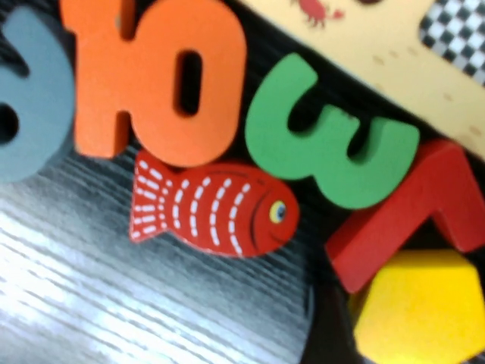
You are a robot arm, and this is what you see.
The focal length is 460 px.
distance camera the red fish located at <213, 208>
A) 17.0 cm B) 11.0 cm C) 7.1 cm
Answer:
B
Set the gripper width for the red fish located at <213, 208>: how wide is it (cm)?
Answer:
2.3 cm
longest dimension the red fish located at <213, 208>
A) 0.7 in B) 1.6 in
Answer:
B
